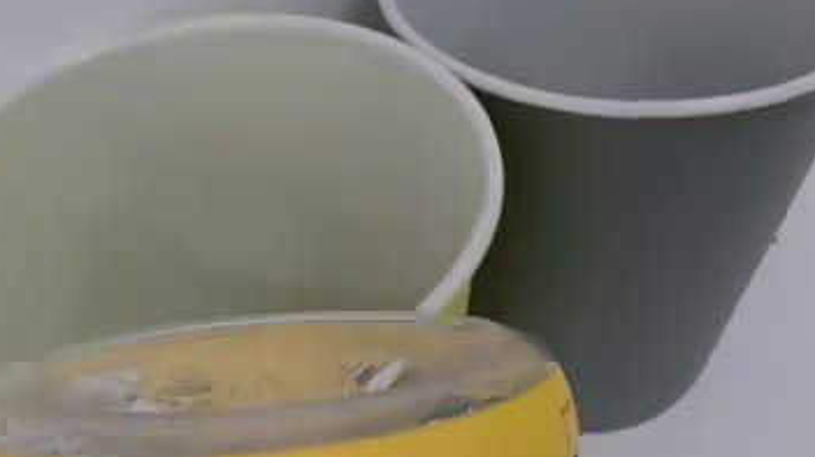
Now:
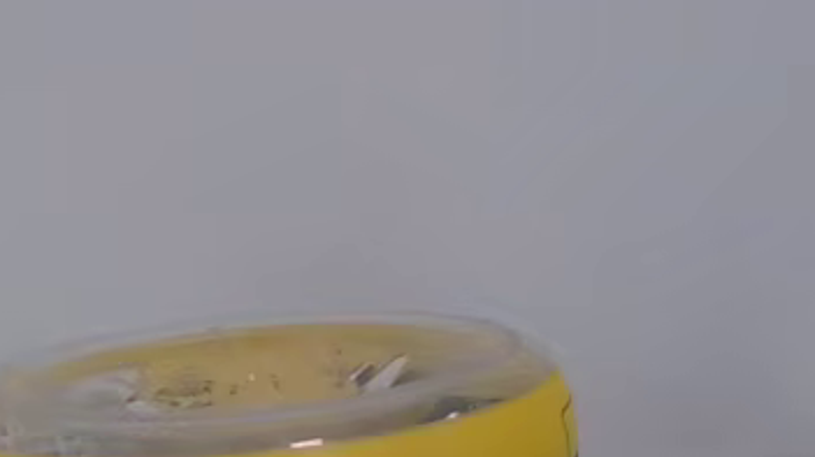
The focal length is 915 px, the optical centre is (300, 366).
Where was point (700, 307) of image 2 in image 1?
out of view
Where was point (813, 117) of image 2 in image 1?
out of view
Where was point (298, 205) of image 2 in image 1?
out of view
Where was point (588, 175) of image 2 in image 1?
out of view
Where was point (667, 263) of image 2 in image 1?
out of view
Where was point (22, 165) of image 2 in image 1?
out of view
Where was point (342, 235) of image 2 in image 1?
out of view
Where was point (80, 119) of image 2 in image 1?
out of view
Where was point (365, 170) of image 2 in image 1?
out of view
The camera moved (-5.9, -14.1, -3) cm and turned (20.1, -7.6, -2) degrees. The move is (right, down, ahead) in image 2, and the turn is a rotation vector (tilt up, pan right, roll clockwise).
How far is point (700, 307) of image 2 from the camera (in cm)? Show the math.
Same point in image 1: out of view, so can't triangulate
Estimated depth: about 44.9 cm
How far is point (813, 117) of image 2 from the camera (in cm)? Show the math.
Same point in image 1: out of view, so can't triangulate
Estimated depth: about 44.0 cm
